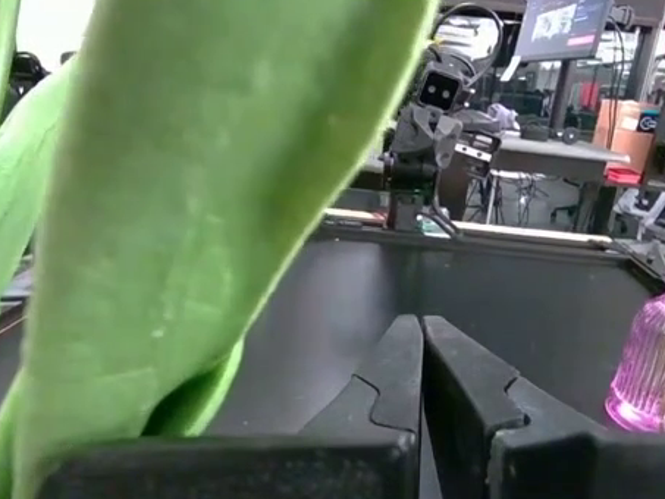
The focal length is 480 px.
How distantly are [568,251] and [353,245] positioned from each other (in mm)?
358

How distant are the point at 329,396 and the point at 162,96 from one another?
35.5cm

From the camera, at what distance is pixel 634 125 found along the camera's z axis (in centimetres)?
216.6

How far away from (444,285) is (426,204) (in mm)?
206

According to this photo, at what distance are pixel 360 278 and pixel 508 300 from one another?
189mm

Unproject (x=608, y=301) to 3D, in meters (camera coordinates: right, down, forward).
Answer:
(0.363, 0.068, 0.588)

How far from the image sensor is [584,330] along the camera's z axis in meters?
0.509

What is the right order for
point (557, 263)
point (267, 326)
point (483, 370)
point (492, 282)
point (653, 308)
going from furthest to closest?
point (557, 263), point (492, 282), point (267, 326), point (653, 308), point (483, 370)

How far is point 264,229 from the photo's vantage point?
61mm

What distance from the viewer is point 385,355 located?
81 mm

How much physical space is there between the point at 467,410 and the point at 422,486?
264mm

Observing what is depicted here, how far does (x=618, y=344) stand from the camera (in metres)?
0.482

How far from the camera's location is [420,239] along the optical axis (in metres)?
0.761

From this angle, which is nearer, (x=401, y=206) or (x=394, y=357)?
(x=394, y=357)

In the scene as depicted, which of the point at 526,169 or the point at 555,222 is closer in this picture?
the point at 526,169

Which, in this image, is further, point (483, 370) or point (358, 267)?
point (358, 267)

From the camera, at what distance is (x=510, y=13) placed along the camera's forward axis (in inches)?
133.49

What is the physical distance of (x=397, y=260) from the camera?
2.255ft

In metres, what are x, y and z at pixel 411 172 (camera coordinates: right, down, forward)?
(0.123, -0.118, 0.724)

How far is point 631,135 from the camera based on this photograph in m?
2.164

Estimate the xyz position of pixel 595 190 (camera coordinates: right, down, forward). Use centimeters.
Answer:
(142.2, -32.3, 243.5)

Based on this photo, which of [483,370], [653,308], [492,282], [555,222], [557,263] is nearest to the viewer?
[483,370]
